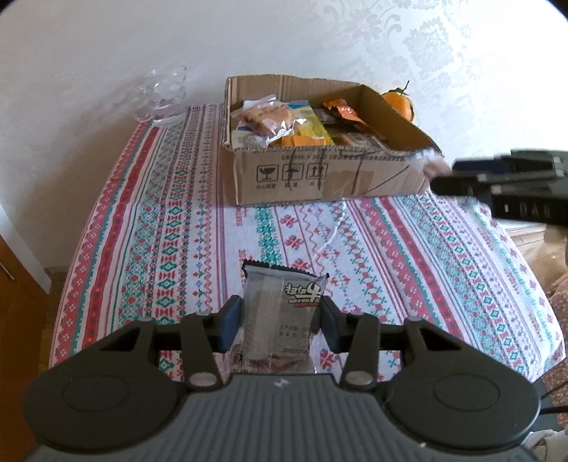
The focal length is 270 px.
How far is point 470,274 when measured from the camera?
0.775 ft

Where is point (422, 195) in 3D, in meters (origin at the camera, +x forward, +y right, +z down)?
(0.322, 0.194, -0.058)

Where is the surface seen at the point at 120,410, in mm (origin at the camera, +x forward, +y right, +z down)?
(42, -36, 39)

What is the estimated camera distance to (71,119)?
0.382m

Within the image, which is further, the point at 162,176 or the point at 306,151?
the point at 162,176

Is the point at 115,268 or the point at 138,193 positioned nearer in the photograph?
the point at 115,268

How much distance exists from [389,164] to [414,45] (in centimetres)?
40.7

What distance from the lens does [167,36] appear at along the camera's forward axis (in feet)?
1.087

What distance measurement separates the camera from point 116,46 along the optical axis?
12.31 inches

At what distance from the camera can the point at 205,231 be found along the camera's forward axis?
24.9 cm

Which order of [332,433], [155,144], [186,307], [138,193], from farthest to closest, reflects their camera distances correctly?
[155,144] > [138,193] > [186,307] > [332,433]

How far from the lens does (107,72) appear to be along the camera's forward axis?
34.4cm

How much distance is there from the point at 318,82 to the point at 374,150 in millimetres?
247

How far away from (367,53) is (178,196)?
18.06 inches

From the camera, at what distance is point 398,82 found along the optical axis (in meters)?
0.470

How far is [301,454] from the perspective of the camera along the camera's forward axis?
37 mm

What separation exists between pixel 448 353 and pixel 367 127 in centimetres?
35.5

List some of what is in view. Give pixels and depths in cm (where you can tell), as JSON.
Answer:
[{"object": "clear glass", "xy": [163, 94]}, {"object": "grey snack packet", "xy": [279, 313], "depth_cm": 13.3}, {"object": "patterned tablecloth", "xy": [160, 213], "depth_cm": 25.9}, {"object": "orange fruit", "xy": [399, 101], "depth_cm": 42.2}]
